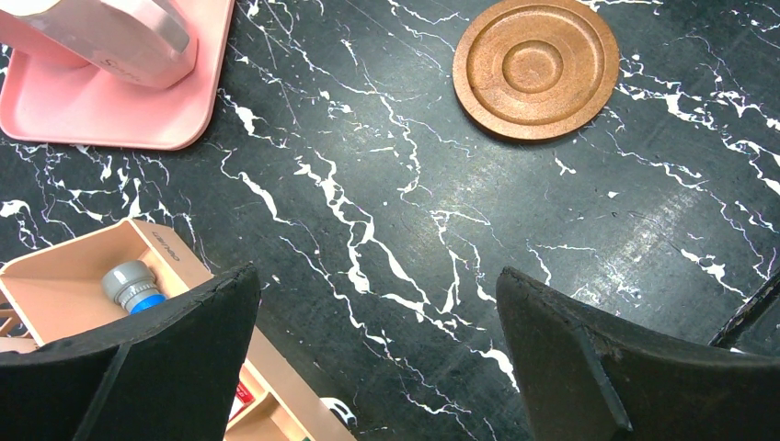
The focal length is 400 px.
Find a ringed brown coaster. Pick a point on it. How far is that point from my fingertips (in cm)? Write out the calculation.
Where the fingertips would meet: at (376, 271), depth ≈ 14.9 cm
Ringed brown coaster: at (537, 57), depth ≈ 27.6 cm
Forward = object depth - fingertip depth = 27.6 - 14.9 = 12.7 cm
Right of the fingertips ≈ 11.1 cm
Down from the fingertips ≈ -13.5 cm
Total distance = sqrt(forward^2 + right^2 + down^2) = sqrt(12.7^2 + 11.1^2 + (-13.5)^2) = 21.6 cm
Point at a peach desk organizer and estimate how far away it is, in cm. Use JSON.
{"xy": [50, 279], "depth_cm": 26.3}
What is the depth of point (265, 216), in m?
0.30
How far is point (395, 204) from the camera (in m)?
0.29
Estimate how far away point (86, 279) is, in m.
0.29
